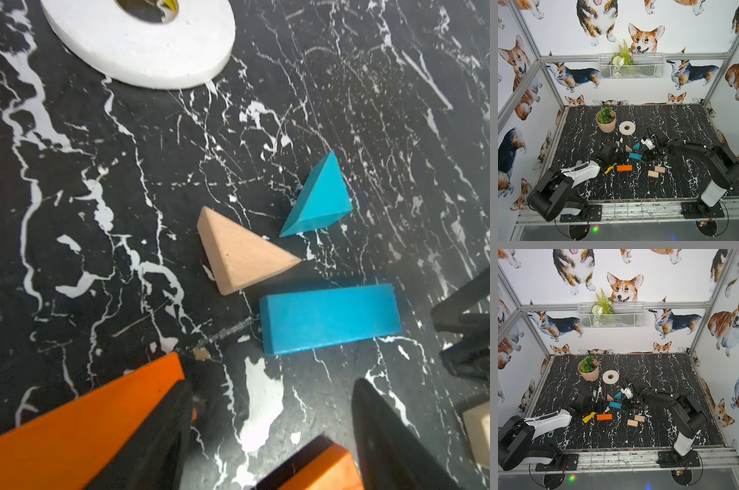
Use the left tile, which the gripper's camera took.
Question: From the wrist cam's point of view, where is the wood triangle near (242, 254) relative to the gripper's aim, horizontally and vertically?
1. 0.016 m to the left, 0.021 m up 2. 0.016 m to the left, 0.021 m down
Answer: 1

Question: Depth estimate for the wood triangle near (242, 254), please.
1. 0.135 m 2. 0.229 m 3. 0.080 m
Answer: 1

